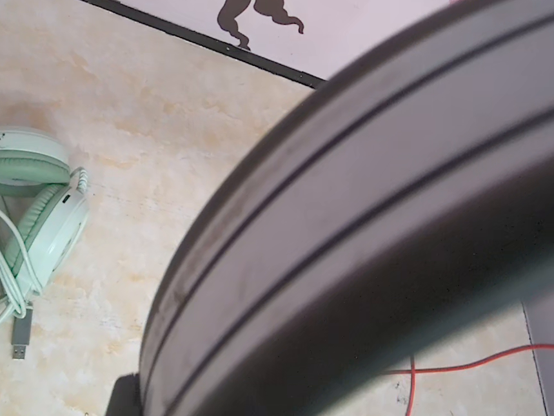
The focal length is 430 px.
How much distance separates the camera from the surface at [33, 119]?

The surface at [33, 119] sits about 45.6 cm away.

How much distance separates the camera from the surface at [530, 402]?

The surface at [530, 402] sits about 78.8 cm away.

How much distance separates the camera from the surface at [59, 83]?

The surface at [59, 83] sits about 48.6 cm away.

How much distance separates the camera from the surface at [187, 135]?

The surface at [187, 135] sits about 57.6 cm away.

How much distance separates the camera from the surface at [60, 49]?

The surface at [60, 49] sits about 49.7 cm away.

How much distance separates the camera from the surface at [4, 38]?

The surface at [4, 38] sits about 45.7 cm away.

